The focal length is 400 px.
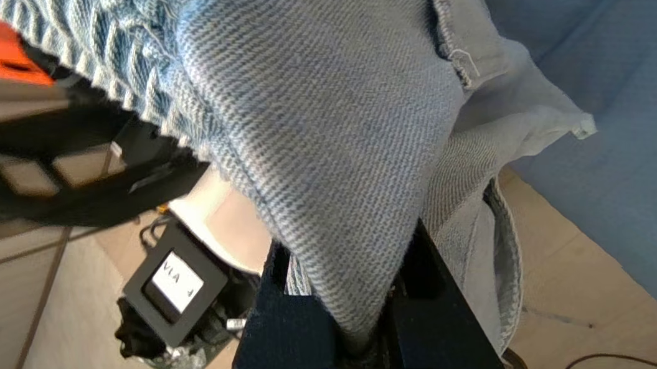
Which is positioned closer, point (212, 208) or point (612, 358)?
point (212, 208)

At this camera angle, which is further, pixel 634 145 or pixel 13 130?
pixel 634 145

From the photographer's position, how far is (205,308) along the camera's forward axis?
0.525 meters

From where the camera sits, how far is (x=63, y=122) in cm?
28.8

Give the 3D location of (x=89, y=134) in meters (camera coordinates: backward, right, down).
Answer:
(-0.309, -0.192, -0.040)

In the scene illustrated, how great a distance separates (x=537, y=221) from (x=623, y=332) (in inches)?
12.97

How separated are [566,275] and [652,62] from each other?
0.786 metres

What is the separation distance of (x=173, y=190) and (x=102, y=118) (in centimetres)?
8.3

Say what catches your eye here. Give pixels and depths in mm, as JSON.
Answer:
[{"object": "small black box", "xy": [173, 300], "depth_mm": 539}]

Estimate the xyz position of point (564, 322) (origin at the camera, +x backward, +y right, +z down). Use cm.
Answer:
(-105.8, 60.6, 35.4)

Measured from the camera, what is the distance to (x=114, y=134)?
0.327 m

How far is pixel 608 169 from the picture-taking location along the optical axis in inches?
17.19

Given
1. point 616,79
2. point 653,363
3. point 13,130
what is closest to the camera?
point 13,130

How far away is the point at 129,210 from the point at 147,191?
18mm

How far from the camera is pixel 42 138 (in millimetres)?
278

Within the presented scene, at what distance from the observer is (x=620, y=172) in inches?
16.97

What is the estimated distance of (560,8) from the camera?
16.41 inches

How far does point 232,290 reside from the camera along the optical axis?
53.4 centimetres
